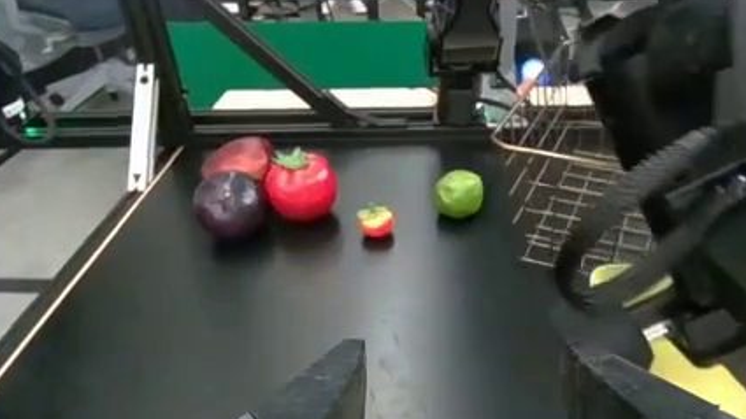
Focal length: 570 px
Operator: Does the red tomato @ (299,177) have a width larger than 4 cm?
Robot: Yes
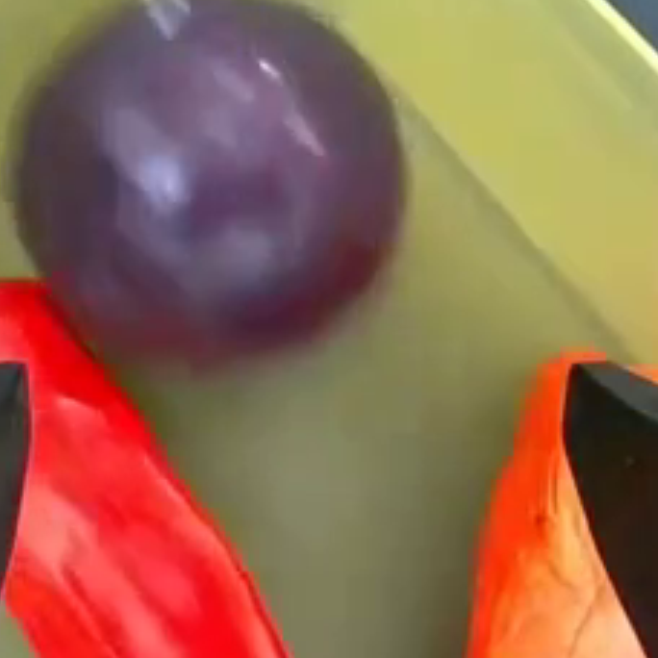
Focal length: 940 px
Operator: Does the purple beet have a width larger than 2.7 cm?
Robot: Yes
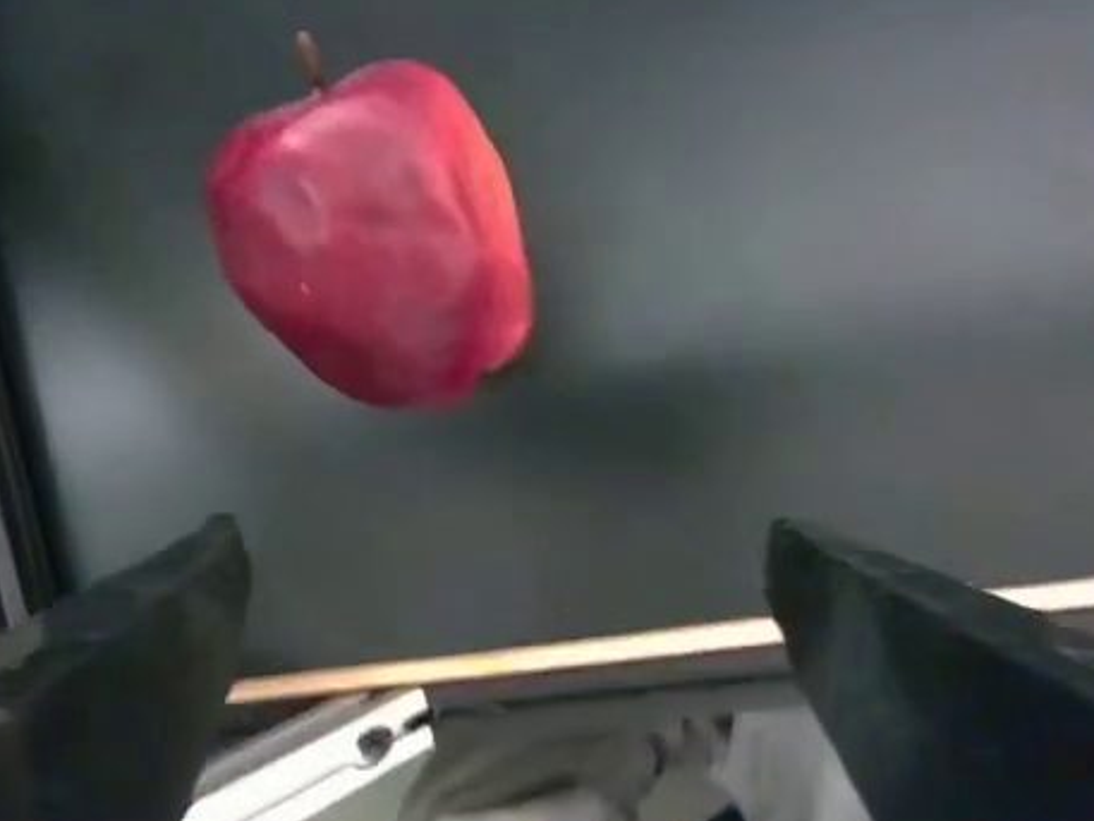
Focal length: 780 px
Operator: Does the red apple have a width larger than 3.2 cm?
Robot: Yes
